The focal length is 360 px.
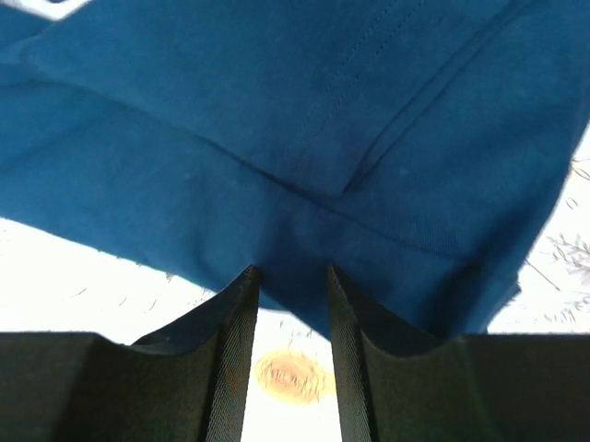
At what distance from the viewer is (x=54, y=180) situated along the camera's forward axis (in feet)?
0.53

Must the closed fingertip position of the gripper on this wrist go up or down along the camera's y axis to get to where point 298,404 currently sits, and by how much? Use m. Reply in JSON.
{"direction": "down", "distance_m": 0.086}

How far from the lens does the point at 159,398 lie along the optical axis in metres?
0.05

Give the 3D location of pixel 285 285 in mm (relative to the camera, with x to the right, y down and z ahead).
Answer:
(-4, 27, 163)

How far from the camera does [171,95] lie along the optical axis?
12.8 cm

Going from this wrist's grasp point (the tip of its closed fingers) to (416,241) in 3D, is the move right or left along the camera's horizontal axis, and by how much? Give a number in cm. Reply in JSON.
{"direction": "right", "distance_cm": 4.7}

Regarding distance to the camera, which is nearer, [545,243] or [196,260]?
[545,243]

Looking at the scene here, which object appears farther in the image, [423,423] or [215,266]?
[215,266]

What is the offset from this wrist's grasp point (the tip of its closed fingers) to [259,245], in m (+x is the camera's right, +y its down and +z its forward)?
(-0.014, -0.010, 0.008)

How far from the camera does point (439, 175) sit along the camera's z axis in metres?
0.13

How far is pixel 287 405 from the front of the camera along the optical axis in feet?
0.70

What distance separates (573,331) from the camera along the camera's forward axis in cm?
15.3

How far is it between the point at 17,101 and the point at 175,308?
120 millimetres

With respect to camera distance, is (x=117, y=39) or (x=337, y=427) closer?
(x=117, y=39)

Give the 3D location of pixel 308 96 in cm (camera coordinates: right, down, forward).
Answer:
(0.5, -4.6, 12.8)

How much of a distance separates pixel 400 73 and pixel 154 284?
157 mm

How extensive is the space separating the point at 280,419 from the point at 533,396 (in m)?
0.22

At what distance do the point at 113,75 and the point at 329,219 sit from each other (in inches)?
3.72

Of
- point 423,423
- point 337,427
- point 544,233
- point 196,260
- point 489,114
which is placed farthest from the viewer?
point 337,427

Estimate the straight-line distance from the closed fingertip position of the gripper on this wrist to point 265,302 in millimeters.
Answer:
33

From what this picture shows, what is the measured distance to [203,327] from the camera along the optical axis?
8.3 centimetres

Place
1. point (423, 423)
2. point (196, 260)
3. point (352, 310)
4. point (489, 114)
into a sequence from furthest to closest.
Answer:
point (196, 260)
point (489, 114)
point (352, 310)
point (423, 423)

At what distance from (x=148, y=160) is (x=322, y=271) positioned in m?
0.09

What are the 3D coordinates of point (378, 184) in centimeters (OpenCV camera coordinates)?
(3.1, -1.5, 13.6)

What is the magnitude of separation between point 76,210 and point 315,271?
0.373 ft

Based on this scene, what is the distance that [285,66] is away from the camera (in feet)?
0.41

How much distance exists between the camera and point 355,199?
0.14 meters
